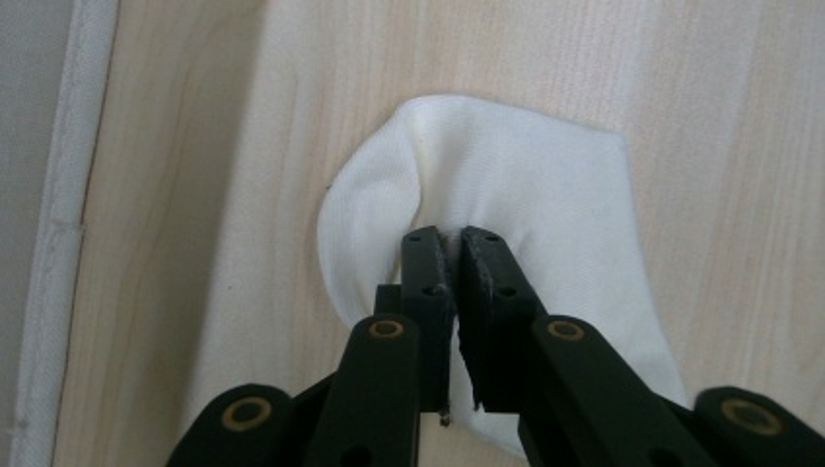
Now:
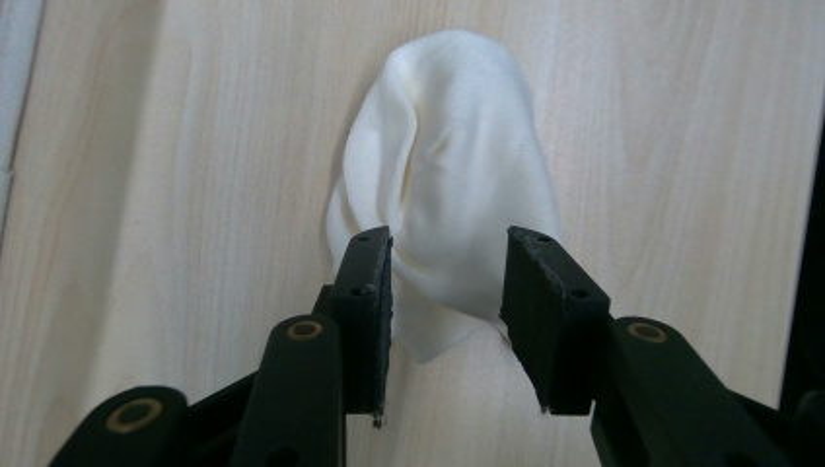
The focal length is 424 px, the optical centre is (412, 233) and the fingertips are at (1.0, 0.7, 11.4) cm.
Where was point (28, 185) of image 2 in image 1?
[102, 242]
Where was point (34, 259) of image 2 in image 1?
[110, 330]
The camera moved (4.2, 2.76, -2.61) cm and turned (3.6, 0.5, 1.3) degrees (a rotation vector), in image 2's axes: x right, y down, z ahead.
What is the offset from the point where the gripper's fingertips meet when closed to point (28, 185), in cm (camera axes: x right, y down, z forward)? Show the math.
Match in image 1: (102, 242)
Lens distortion: small
Corrected for the turn = (102, 242) rotated by (-3.6, -0.5, -1.3) degrees = (96, 276)
Parallax in y = 276 − 185 = 91 px
Pixels from centre = 276 − 233 = 43 px
Depth = (focal length × move down − pixels from centre × move ahead) ÷ parallax = (424 × 2.76 − 43 × (-2.61)) ÷ 91 = (1170.24 − (-112.23)) ÷ 91 = 1282.47 ÷ 91 = 14.1 cm
Right of the camera = (x − centre x) × depth ÷ focal length = (28 − 412) × 14.1 ÷ 424 = -12.8 cm
Down from the camera = (y − centre y) × depth ÷ focal length = (185 − 233) × 14.1 ÷ 424 = -1.6 cm
From the fingertips = (right, down, depth) − fingertips = (-12.8, -1.6, 14.1) − (1.0, 0.7, 11.4) = (-13.8, -2.3, 2.7) cm
Between the fingers? no
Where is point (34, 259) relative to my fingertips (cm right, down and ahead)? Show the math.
Match in image 1: (110, 330)
Lens distortion: small
Corrected for the turn = (110, 330) rotated by (-3.6, -0.5, -1.3) degrees = (102, 366)
Parallax in y = 366 − 259 = 107 px
Pixels from centre = 366 − 233 = 133 px
Depth = (focal length × move down − pixels from centre × move ahead) ÷ parallax = (424 × 2.76 − 133 × (-2.61)) ÷ 107 = (1170.24 − (-347.13)) ÷ 107 = 1517.37 ÷ 107 = 14.2 cm
Right of the camera = (x − centre x) × depth ÷ focal length = (34 − 412) × 14.2 ÷ 424 = -12.7 cm
Down from the camera = (y − centre y) × depth ÷ focal length = (259 − 233) × 14.2 ÷ 424 = 0.9 cm
From the fingertips = (right, down, depth) − fingertips = (-12.7, 0.9, 14.2) − (1.0, 0.7, 11.4) = (-13.7, 0.2, 2.8) cm
Between the fingers? no
